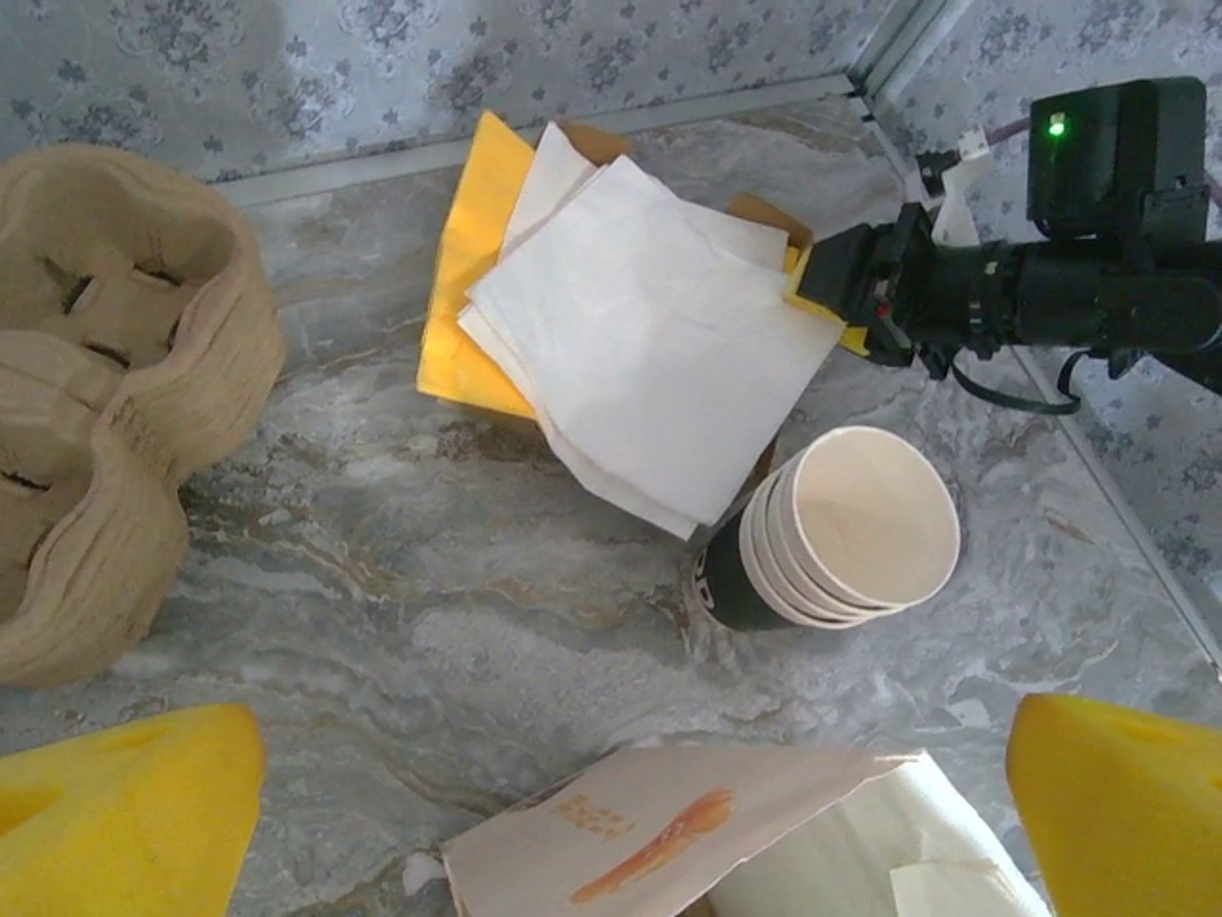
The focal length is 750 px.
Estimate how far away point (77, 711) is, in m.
0.36
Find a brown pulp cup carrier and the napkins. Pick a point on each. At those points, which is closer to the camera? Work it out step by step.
Brown pulp cup carrier: at (96, 383), depth ≈ 29.0 cm
Napkins: at (642, 335), depth ≈ 48.1 cm
Compare the depths: 29.0 < 48.1
Answer: brown pulp cup carrier
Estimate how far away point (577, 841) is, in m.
0.25
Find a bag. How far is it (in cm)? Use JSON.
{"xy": [650, 841], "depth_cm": 21.3}
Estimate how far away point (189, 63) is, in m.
0.42
